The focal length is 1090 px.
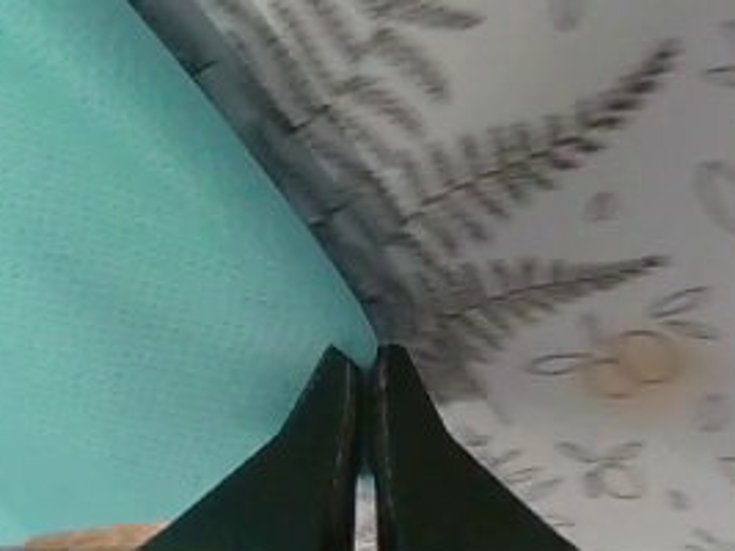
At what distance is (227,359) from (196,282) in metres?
0.014

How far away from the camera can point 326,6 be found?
125 millimetres

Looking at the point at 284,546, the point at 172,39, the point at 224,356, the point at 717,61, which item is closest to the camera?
the point at 284,546

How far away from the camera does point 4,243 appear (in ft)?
0.517

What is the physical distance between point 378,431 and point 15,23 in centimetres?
6.8

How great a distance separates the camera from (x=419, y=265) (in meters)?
0.144

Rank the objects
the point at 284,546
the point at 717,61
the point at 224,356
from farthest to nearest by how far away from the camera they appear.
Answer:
the point at 224,356
the point at 717,61
the point at 284,546

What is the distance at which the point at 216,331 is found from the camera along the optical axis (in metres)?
0.155

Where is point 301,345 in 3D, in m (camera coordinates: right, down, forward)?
(-0.009, 0.010, 0.152)

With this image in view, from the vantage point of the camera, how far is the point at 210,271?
0.486 ft

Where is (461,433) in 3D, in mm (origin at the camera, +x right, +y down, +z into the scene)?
(14, 23, 161)

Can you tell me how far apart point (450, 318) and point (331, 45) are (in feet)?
0.137

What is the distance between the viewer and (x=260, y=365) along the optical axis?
15.7cm

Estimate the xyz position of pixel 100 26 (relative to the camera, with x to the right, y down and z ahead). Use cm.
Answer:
(-3.3, -3.1, 13.1)

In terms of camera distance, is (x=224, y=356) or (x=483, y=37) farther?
(x=224, y=356)

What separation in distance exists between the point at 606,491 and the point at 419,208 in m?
0.053

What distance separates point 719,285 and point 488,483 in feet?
0.166

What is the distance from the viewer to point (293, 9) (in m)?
0.126

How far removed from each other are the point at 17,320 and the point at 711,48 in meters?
0.110

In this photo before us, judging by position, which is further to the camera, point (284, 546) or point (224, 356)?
point (224, 356)

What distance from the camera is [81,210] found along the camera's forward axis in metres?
0.149

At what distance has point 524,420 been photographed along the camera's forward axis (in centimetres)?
15.5
